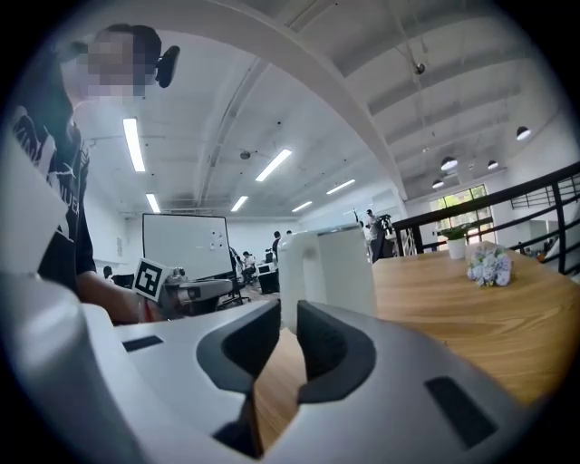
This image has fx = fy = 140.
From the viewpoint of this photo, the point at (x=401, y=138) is 3.07 meters away.
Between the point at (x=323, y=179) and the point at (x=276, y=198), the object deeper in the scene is the point at (x=276, y=198).
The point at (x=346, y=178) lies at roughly 5.64 meters from the camera.
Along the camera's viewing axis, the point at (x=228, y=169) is 3.68 meters out.
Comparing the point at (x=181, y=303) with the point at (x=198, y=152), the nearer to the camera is the point at (x=181, y=303).
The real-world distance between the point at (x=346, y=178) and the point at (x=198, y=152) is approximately 5.57 meters.
